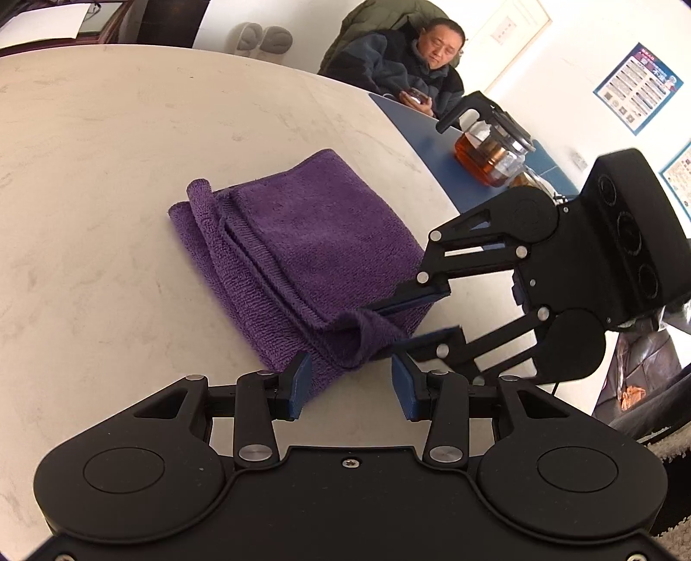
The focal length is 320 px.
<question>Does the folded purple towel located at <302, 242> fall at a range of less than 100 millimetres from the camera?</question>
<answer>No</answer>
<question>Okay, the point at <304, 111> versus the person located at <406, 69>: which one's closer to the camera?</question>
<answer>The point at <304, 111>, I think.</answer>
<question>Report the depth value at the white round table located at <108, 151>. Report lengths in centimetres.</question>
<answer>17.6 centimetres.</answer>
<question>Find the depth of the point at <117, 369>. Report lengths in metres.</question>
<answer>Roughly 0.118 metres.</answer>
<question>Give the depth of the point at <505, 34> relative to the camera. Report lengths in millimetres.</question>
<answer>Somewhere near 1878 millimetres.</answer>
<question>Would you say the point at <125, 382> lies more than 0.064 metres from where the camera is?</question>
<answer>Yes</answer>
